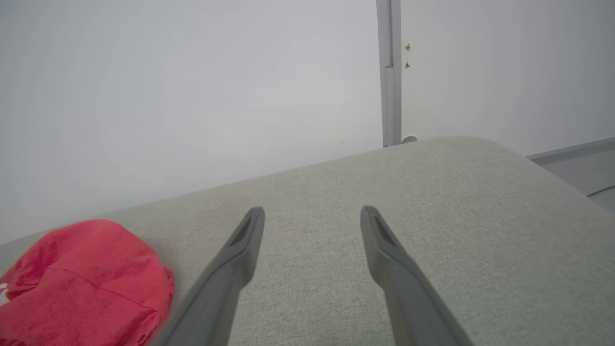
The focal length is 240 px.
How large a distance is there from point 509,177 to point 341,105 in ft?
1.16

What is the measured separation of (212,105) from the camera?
520 millimetres

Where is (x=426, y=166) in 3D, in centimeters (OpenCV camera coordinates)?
(17.4, -0.9, 34.7)

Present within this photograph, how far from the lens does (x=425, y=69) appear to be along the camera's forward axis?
0.60m

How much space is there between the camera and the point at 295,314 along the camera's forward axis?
0.21 metres

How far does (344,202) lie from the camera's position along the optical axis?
31.1cm

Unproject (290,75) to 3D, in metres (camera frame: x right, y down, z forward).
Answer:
(-0.038, -0.212, 0.514)

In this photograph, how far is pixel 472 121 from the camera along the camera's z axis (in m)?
0.68

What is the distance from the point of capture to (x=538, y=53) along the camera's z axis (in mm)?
607

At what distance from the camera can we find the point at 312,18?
47.2cm

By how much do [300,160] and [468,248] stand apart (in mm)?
431

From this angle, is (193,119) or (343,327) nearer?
(343,327)

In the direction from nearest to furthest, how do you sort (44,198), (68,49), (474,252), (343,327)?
1. (343,327)
2. (474,252)
3. (68,49)
4. (44,198)

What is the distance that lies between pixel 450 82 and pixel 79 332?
31.52 inches

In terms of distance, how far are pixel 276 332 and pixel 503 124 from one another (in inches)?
32.66

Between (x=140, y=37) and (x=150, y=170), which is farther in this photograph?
(x=150, y=170)

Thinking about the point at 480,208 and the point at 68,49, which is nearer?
the point at 480,208

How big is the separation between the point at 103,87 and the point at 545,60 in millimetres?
1093

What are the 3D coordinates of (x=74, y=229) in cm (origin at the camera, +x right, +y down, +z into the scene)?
(-24.6, 6.0, 24.0)

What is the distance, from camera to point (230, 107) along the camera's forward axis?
52.7 cm

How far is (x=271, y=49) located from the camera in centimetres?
48.7

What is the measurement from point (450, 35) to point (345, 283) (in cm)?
63.8

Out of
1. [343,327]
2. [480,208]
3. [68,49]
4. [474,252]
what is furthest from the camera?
[68,49]
